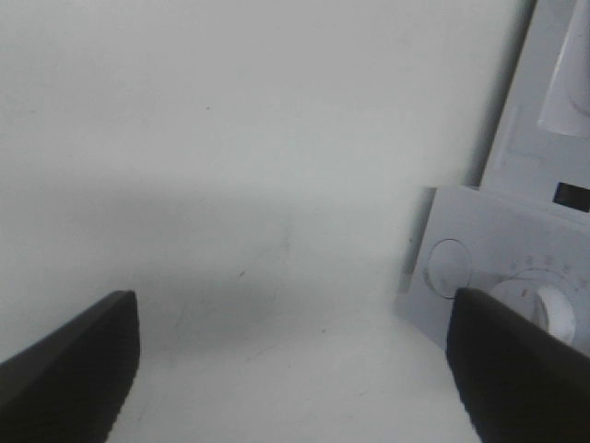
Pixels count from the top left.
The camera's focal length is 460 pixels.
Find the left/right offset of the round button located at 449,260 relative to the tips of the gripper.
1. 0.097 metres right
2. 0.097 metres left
1
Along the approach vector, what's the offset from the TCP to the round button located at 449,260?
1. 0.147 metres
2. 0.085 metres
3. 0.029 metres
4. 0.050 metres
1
